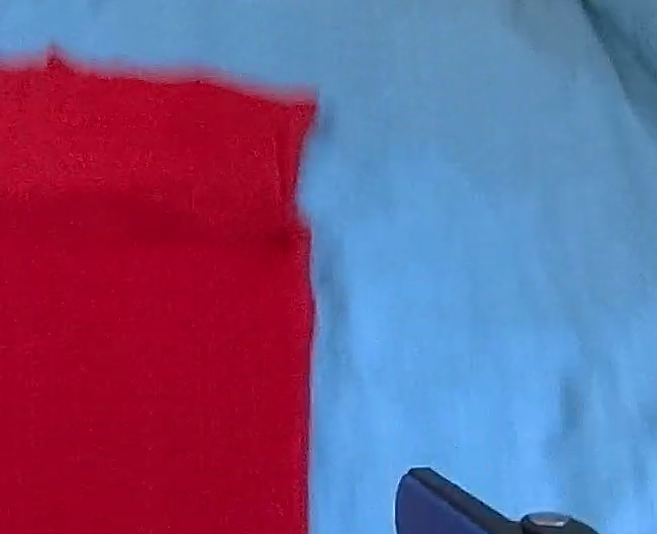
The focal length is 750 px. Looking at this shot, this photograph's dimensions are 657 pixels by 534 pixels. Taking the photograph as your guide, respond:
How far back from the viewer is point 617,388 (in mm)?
324

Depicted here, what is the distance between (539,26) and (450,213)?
1.030 ft

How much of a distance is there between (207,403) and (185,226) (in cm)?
12.5

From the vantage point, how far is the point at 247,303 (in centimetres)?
35.2

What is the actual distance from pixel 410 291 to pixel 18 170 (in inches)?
9.88

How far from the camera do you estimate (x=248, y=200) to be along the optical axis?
41.9 cm

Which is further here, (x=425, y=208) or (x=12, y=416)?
(x=425, y=208)

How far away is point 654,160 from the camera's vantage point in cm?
46.8

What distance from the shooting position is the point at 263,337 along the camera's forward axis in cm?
33.7

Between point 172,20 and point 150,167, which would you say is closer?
point 150,167

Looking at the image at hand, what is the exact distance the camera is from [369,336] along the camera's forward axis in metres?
0.344

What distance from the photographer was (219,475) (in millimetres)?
276

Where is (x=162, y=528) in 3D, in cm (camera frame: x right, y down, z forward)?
(-5.8, 9.5, 25.5)

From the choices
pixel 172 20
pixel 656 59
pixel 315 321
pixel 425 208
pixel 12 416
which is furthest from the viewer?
pixel 172 20

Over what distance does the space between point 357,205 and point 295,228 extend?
0.139 ft

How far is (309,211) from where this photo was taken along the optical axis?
41.6cm

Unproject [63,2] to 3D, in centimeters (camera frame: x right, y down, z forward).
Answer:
(-25.5, -27.1, 68.5)

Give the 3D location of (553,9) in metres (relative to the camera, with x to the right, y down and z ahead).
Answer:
(0.227, -0.248, 0.680)

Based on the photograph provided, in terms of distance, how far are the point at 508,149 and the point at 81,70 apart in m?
0.325

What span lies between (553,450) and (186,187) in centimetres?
24.9

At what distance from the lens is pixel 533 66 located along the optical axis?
57.2cm

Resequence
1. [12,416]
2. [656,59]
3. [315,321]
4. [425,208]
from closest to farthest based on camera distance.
1. [12,416]
2. [315,321]
3. [425,208]
4. [656,59]
